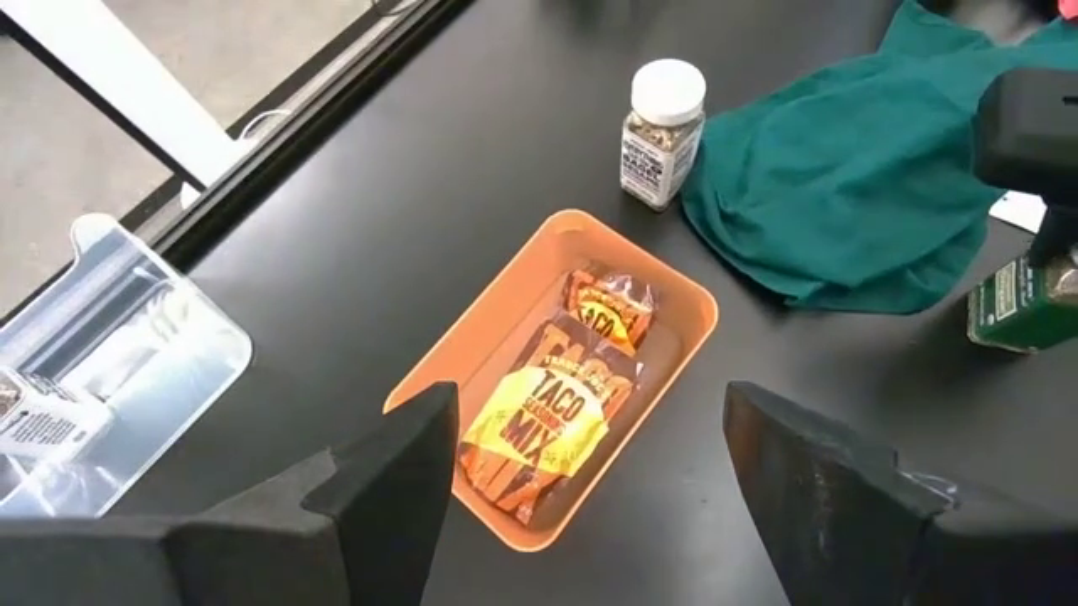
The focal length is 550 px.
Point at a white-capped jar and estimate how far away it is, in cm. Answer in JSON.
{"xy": [664, 123], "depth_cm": 34.7}
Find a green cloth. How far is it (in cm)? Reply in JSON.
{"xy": [836, 199], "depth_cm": 37.8}
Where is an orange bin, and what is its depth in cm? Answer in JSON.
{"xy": [469, 359], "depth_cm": 36.6}
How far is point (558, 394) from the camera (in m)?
0.348
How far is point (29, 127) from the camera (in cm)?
176.9
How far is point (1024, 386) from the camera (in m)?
0.356
